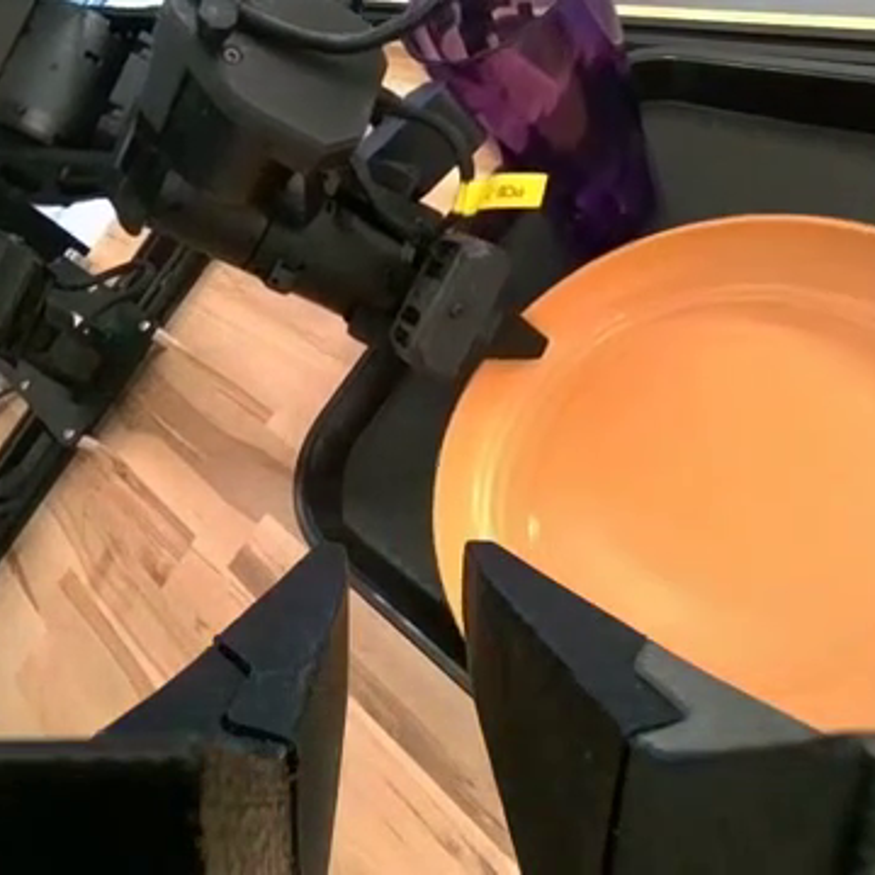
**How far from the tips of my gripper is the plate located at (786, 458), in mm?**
Looks like 307 mm.

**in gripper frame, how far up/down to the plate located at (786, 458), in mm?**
You'd move 75 mm down.

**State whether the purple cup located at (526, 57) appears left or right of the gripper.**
Should be right.

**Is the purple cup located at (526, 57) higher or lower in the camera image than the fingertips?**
In the camera image, the purple cup located at (526, 57) appears higher than the fingertips.

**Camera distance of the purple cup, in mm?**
Somewhere near 335 mm.

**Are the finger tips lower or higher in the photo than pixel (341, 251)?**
In the photo, the finger tips appear lower than pixel (341, 251).

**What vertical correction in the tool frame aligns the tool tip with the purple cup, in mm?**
Approximately 91 mm up.

